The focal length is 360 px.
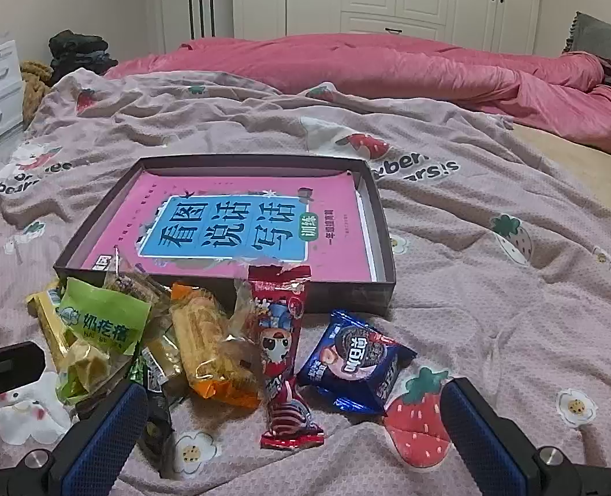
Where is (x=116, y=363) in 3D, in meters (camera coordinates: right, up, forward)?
(-0.137, -0.081, 0.221)

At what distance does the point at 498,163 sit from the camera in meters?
0.482

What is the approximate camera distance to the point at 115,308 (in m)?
0.224

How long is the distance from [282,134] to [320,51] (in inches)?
17.97

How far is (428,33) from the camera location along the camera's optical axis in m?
2.242

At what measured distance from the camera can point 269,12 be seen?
2.242 meters

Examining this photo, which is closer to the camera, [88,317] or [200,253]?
[88,317]

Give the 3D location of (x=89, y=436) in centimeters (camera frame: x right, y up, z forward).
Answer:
(-5.5, -4.6, 6.8)

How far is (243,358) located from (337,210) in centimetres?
22.1

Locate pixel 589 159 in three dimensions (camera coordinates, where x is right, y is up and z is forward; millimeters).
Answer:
(753, 257, 699)

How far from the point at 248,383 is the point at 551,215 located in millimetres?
410

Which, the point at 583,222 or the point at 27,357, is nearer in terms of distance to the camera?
the point at 27,357

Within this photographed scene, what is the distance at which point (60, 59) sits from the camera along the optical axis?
158.0 centimetres

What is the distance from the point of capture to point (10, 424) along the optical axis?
174mm

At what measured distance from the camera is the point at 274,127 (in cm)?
55.0

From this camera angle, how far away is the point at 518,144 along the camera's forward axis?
0.521 metres

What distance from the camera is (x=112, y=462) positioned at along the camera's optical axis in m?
0.072

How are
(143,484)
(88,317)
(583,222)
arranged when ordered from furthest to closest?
(583,222) > (88,317) > (143,484)

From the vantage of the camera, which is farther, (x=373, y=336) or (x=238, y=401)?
(x=373, y=336)

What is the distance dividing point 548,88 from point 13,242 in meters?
1.389

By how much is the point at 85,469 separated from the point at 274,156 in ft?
1.379

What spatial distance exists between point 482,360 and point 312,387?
12.4cm

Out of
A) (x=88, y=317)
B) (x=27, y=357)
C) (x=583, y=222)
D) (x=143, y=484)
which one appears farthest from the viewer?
(x=583, y=222)
